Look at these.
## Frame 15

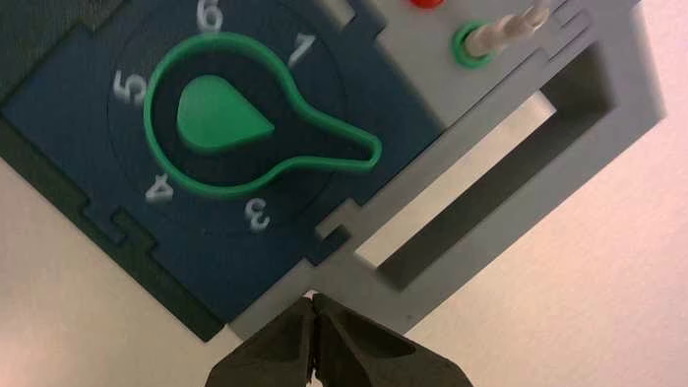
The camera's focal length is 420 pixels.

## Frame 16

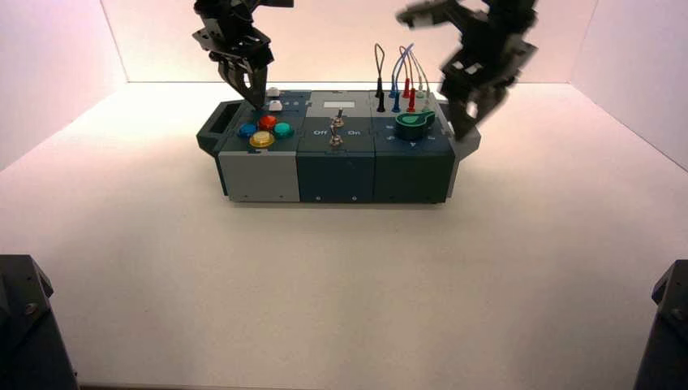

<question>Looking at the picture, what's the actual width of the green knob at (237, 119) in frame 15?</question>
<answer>About 24 mm across.</answer>
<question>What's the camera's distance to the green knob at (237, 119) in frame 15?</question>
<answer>About 131 mm.</answer>
